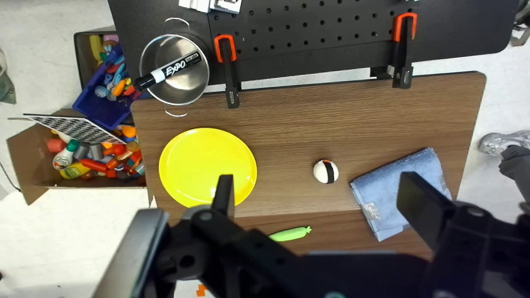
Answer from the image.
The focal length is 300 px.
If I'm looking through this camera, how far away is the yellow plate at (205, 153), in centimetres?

Approximately 58.4 centimetres.

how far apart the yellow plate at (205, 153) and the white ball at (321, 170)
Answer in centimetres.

Approximately 22.5 centimetres.

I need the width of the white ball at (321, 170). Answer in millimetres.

Approximately 47 millimetres.

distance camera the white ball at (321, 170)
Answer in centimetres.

Approximately 58.1 centimetres.

